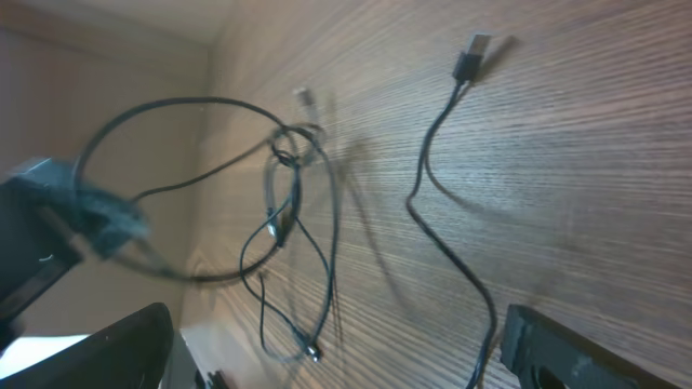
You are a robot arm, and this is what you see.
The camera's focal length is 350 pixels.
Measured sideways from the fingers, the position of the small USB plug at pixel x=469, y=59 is 0.08 m right.
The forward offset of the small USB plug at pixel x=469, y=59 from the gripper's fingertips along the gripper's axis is 0.16 m.
